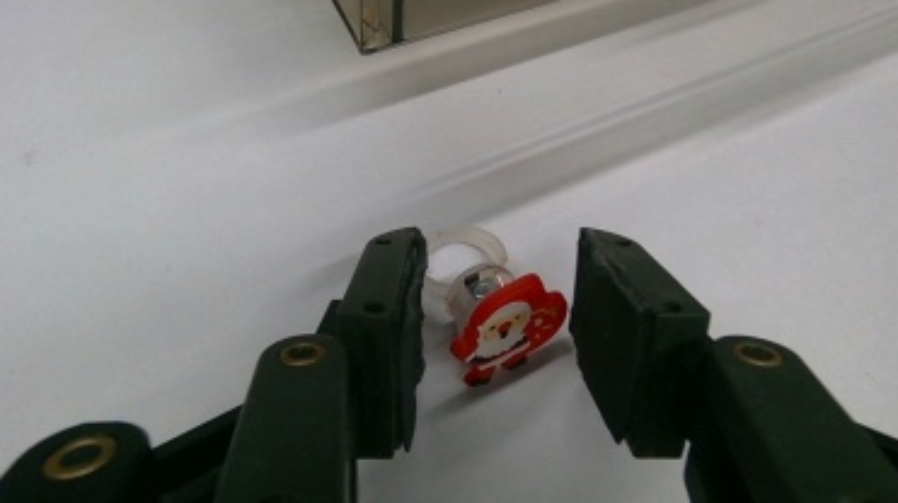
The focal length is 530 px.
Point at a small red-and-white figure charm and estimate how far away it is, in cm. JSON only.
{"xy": [507, 310], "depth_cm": 9.2}
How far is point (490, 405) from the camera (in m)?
0.105
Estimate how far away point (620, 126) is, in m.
0.138
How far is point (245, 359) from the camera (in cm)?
10.5
